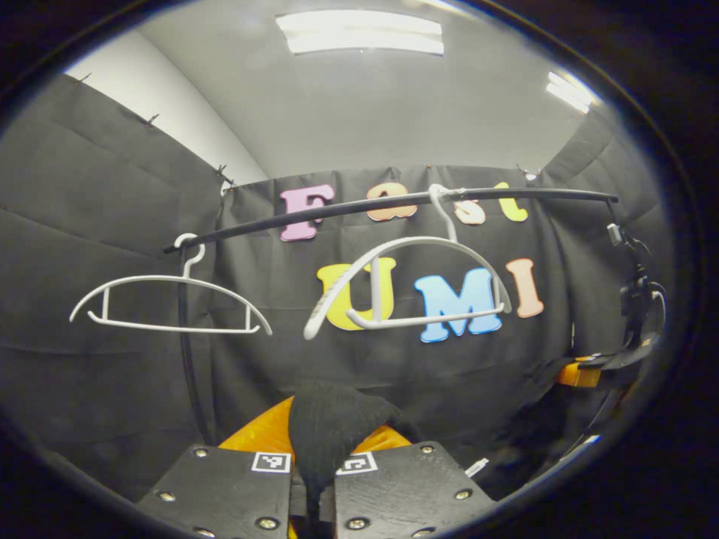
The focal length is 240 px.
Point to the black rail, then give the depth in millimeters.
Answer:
[389, 203], 339 millimeters

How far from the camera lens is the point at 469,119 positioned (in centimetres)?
188.3

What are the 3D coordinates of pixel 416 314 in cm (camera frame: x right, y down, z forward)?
(22.4, 19.0, 88.7)

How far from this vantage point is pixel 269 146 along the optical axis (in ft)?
8.148

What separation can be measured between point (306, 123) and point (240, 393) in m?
2.808

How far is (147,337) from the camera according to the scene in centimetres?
55.8

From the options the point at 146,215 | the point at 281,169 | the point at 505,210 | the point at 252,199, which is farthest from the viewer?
the point at 281,169

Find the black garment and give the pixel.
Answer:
(332,415)

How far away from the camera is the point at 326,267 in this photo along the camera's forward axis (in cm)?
105.4

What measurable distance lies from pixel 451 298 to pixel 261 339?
77.2 centimetres

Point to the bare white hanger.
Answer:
(411, 284)

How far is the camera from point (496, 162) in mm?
2402

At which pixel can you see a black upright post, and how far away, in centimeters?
(185, 352), 34.7 centimeters

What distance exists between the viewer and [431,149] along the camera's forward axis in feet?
8.109

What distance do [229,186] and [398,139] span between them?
1.988 meters

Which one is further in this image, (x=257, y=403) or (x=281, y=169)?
(x=281, y=169)

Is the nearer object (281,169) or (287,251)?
(287,251)

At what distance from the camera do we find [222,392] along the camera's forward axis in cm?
73.8

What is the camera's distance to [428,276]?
3.073 ft

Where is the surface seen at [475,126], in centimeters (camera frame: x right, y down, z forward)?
(137.9, -174.0, 195.1)

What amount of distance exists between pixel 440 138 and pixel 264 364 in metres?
2.908
